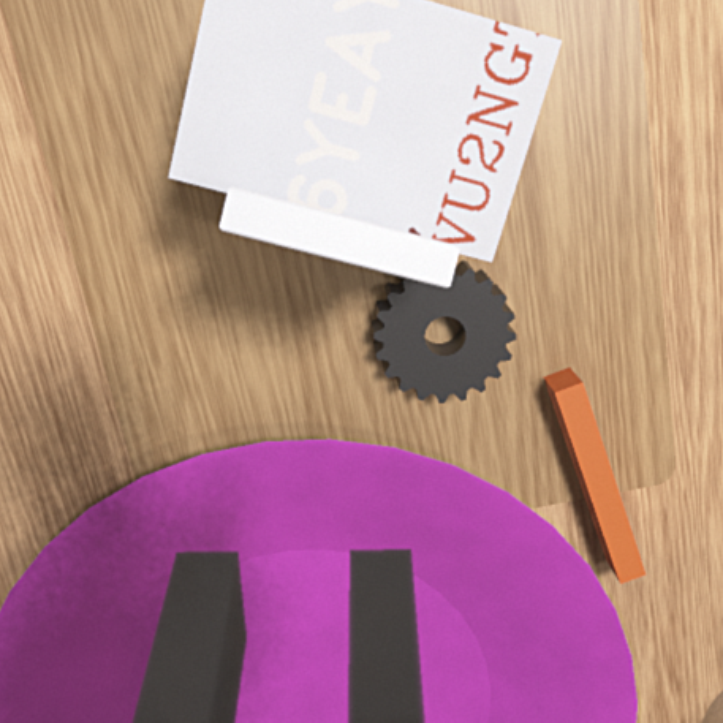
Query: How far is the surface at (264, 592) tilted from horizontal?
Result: 0 degrees
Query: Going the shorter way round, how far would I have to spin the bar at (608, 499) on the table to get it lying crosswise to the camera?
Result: 69 degrees
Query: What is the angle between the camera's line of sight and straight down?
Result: 18 degrees
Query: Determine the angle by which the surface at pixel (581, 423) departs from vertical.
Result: 90 degrees
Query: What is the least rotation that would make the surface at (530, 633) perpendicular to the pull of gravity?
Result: 22 degrees
